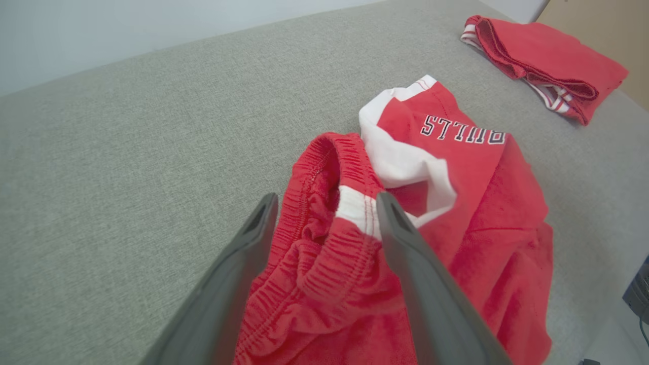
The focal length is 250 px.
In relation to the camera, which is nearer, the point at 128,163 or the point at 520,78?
the point at 128,163

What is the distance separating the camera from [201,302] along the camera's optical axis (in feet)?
0.206

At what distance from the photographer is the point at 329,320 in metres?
0.122

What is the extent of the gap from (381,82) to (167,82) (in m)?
0.210

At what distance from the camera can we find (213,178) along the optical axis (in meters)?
0.175

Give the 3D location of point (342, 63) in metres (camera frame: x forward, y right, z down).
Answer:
(0.260, 0.018, -0.141)

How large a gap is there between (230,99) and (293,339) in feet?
0.651

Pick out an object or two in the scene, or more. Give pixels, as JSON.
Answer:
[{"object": "gathered elastic waistband", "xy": [315, 274]}]

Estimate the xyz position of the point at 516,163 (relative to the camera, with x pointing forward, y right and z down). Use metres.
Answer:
(0.159, 0.127, -0.020)

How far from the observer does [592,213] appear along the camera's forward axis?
21.3 centimetres

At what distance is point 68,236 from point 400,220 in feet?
0.655

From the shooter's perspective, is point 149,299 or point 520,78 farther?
point 520,78

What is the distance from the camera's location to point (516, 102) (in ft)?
0.872

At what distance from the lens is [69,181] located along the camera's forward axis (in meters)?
0.163

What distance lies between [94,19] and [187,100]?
10.93 inches

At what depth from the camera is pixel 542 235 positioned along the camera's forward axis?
18.1 centimetres

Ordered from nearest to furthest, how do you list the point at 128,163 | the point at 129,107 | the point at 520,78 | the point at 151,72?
1. the point at 128,163
2. the point at 129,107
3. the point at 151,72
4. the point at 520,78

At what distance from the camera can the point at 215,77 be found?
23.3 centimetres
